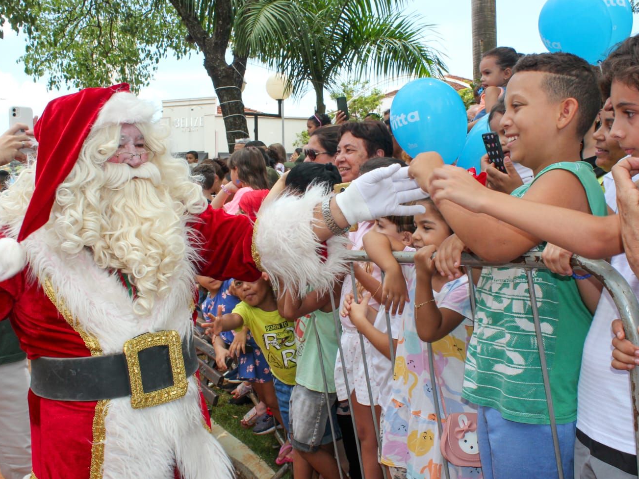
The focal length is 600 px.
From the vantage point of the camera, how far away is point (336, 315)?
9.31 ft

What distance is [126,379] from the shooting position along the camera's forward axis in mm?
2131

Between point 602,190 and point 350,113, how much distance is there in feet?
82.9

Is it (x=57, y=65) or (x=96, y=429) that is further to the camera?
(x=57, y=65)

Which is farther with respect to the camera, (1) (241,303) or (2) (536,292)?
(1) (241,303)

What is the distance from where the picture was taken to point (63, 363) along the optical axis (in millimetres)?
2133

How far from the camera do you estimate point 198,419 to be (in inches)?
88.7

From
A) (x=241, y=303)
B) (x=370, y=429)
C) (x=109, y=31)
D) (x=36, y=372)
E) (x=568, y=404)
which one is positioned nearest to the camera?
(x=568, y=404)

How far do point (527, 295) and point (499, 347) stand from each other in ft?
0.62

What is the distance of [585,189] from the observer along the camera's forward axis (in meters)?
1.79

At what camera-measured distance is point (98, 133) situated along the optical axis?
2.23 metres

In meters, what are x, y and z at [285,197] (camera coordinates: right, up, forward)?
(-0.14, 0.17, 2.40)

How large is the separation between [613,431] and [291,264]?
1.19 meters

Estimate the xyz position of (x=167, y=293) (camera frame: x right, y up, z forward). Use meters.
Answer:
(-0.56, -0.20, 2.21)

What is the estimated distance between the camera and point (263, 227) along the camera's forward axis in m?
2.33

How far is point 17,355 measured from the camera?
3.24 metres

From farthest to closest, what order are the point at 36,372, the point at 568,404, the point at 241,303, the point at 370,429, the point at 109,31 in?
the point at 109,31
the point at 241,303
the point at 370,429
the point at 36,372
the point at 568,404

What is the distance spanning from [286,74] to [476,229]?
6850mm

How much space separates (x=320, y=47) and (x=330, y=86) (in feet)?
2.02

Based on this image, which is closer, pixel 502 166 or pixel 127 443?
pixel 127 443

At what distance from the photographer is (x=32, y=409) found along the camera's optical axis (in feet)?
7.54

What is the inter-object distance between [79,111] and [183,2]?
674 cm

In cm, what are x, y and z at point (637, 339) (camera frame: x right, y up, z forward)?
(80, -25, 153)
